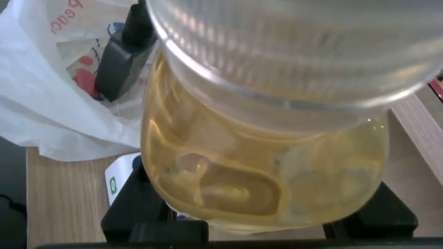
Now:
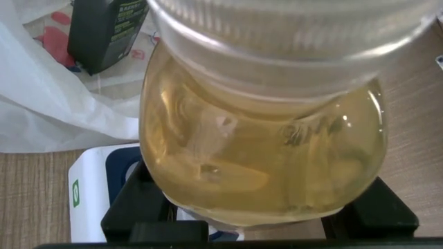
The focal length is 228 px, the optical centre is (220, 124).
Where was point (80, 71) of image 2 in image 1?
[103, 99]
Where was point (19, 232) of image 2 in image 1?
[80, 212]
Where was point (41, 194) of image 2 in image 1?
[89, 188]
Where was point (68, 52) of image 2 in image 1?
[94, 86]
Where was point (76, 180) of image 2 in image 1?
[112, 177]
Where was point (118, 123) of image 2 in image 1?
[135, 137]
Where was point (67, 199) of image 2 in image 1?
[106, 191]
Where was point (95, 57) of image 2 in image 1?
[115, 90]
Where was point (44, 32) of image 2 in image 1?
[76, 74]
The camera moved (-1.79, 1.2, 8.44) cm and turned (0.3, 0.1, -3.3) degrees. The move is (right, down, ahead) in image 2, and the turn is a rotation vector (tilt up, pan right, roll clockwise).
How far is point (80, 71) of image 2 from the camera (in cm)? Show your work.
Match in image 1: (103, 99)
Lens distortion: small
With the camera's turn undone = (103, 99) rotated by (-0.3, -0.1, 3.3) degrees = (104, 93)
Parallax in x = 104 − 80 = 24 px
Pixels from centre = 104 − 220 = -116 px
Depth = (focal length × move right − pixels from centre × move ahead) ÷ parallax = (228 × (-1.79) − (-116) × 8.44) ÷ 24 = (-408.12 − (-979.04)) ÷ 24 = 570.92 ÷ 24 = 23.8 cm
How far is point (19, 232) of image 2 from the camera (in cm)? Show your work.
Match in image 1: (80, 212)
Lens distortion: small
With the camera's turn undone = (80, 212) rotated by (-0.3, -0.1, 3.3) degrees = (74, 205)
Parallax in x = 74 − 19 = 55 px
Pixels from centre = 74 − 220 = -146 px
Depth = (focal length × move right − pixels from centre × move ahead) ÷ parallax = (228 × (-1.79) − (-146) × 8.44) ÷ 55 = (-408.12 − (-1232.24)) ÷ 55 = 824.12 ÷ 55 = 15.0 cm
